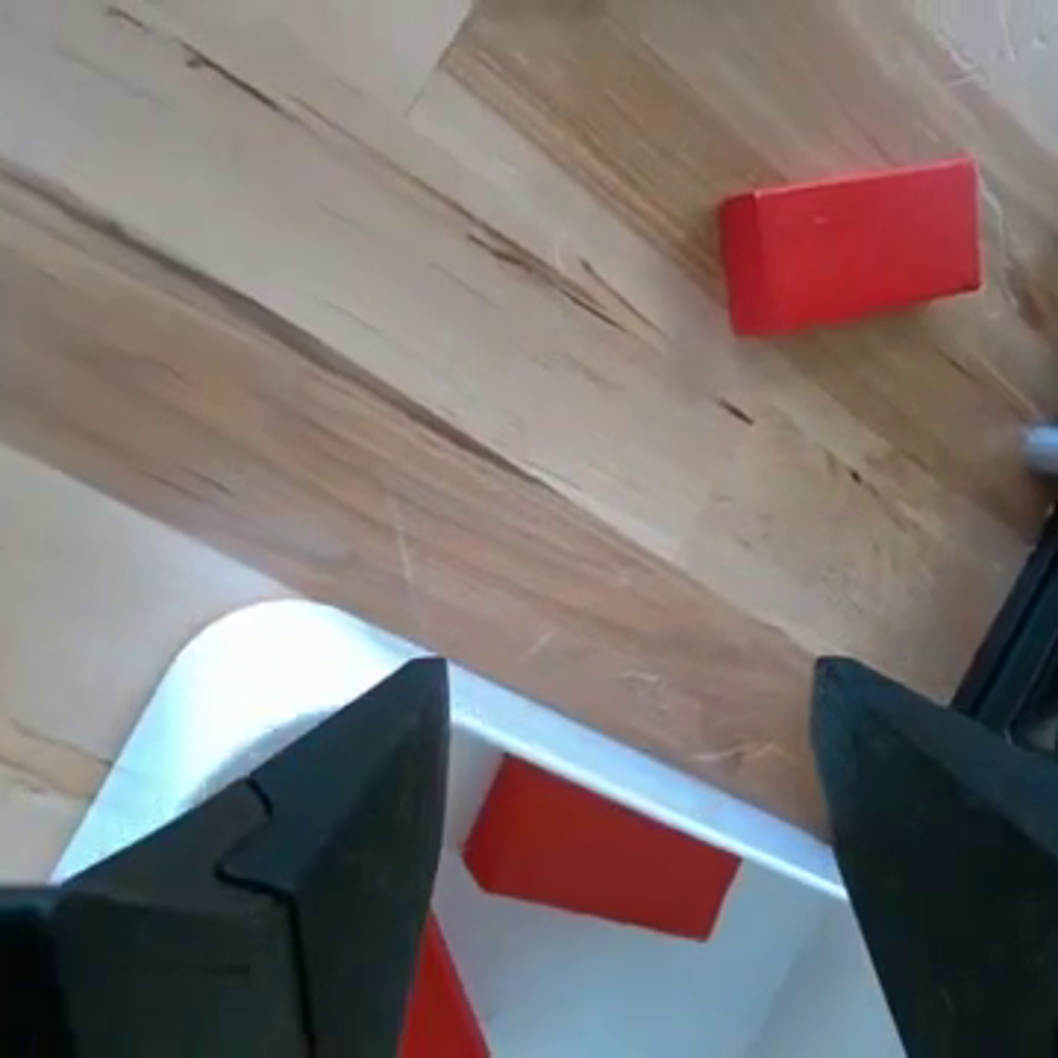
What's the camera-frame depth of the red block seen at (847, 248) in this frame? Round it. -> 21 cm
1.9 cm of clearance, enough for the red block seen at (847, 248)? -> no
